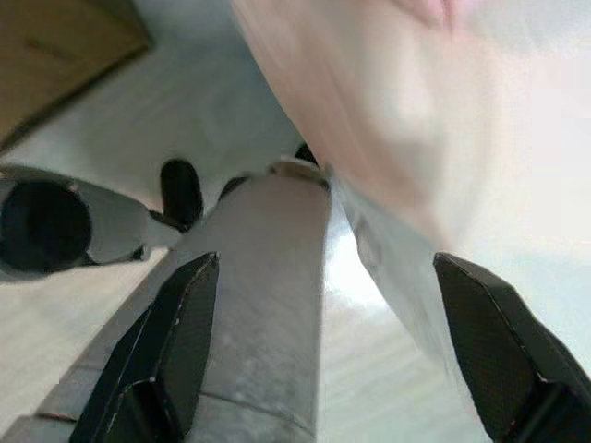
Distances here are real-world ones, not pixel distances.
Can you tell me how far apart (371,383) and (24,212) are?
586 millimetres

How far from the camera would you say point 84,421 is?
6.2 cm

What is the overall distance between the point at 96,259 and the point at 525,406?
1.249ft

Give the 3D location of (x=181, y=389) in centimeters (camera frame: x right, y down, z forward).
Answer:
(-2.4, 3.6, 7.9)

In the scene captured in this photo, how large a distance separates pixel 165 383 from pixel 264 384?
0.160ft

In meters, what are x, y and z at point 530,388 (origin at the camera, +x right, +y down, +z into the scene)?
(0.044, 0.032, 0.070)

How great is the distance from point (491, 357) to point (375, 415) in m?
0.67

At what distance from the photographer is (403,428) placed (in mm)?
658

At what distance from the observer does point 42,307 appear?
69.3 cm

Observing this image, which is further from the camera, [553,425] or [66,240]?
[66,240]

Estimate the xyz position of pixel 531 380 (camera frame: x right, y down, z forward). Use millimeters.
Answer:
(44, 30, 69)

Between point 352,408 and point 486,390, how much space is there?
65.8 centimetres

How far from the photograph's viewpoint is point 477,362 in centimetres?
8.8

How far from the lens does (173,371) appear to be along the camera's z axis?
75 mm

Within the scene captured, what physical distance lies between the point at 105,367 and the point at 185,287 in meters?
0.02

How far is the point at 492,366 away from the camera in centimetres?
8.2

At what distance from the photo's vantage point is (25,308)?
70.0 cm

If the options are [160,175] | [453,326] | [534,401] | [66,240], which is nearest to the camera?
[534,401]

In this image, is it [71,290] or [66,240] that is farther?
[71,290]

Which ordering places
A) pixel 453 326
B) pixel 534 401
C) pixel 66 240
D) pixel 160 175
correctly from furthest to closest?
1. pixel 160 175
2. pixel 66 240
3. pixel 453 326
4. pixel 534 401

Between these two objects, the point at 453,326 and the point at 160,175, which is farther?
the point at 160,175

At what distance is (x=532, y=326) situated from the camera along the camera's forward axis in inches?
3.07

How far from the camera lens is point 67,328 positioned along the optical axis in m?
0.69
